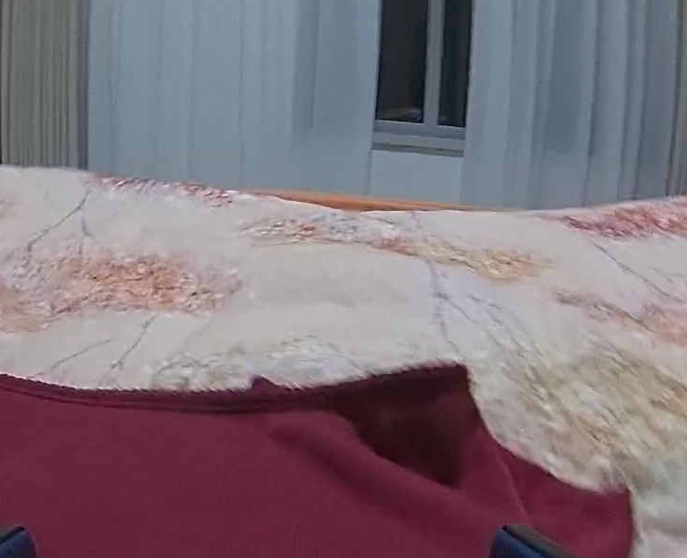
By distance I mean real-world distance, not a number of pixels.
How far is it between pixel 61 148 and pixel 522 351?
2.580 meters

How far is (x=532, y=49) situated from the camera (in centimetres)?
255.5

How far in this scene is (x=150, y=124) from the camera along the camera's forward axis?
2.634 meters

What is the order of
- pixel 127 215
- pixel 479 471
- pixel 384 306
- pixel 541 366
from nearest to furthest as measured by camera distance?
pixel 479 471, pixel 541 366, pixel 384 306, pixel 127 215

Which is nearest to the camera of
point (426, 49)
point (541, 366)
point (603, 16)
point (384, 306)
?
point (541, 366)

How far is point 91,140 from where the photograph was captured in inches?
104.17

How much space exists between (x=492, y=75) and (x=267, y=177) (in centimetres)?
94.9

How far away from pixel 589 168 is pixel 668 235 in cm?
205.7

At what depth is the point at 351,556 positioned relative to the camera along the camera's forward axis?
0.217 m

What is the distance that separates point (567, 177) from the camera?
266.9 cm

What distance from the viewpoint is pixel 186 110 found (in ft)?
8.604

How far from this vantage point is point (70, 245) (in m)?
0.568

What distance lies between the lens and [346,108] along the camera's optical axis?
2626mm

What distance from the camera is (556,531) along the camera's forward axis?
23.0cm

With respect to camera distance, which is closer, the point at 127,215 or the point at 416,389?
the point at 416,389

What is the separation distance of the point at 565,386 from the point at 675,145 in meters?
2.628

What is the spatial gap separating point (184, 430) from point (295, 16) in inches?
97.80

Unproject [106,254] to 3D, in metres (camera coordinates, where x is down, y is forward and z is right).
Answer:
(-0.023, 0.554, -0.192)

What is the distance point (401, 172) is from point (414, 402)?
8.138 ft

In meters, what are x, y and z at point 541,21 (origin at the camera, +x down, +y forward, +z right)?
(-1.000, 2.532, 0.774)

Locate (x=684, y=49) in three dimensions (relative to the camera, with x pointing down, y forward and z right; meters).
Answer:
(-0.945, 2.506, 1.381)

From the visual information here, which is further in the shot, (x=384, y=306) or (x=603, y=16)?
(x=603, y=16)

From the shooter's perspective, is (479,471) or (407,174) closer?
(479,471)
